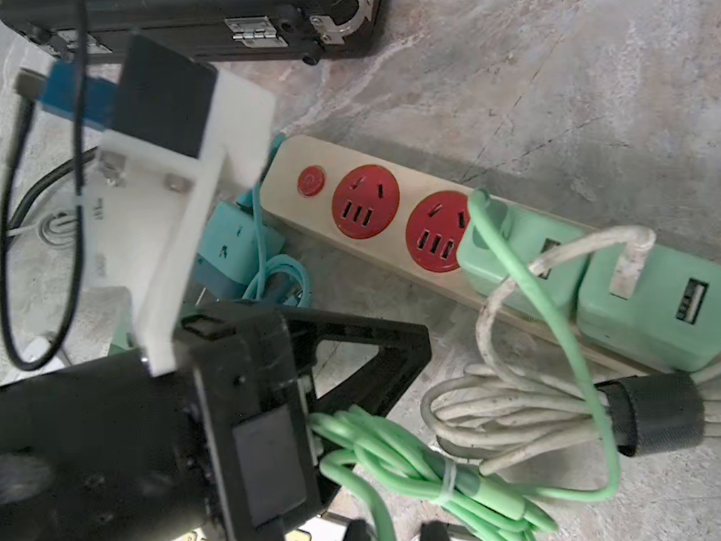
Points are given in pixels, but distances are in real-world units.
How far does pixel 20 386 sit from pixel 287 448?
71mm

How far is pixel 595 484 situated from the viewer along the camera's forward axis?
0.196m

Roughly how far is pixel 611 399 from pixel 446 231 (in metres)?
0.102

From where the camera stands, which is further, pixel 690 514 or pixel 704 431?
pixel 690 514

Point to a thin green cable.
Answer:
(565, 342)

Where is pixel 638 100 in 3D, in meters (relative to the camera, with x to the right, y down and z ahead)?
(0.139, -0.079, 0.232)

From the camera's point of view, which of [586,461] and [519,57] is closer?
[586,461]

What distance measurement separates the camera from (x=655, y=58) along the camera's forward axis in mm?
234

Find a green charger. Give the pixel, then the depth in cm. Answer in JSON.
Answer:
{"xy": [566, 282], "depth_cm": 15.0}

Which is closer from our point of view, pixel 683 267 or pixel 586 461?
pixel 683 267

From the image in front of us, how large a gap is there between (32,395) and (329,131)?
0.714ft

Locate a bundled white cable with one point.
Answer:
(542, 415)

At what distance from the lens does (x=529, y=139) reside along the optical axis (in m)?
0.250

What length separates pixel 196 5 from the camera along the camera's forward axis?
294 mm

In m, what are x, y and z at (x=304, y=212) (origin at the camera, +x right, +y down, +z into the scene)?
(-0.029, -0.029, 0.260)

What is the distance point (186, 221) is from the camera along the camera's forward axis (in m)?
0.141

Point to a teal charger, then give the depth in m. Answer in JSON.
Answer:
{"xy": [232, 247], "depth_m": 0.272}

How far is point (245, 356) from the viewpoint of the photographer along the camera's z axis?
0.403 feet

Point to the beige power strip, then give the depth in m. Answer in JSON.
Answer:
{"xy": [285, 180], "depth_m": 0.270}

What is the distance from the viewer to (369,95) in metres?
0.297

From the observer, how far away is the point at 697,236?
206 millimetres

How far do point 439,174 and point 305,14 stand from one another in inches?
4.45
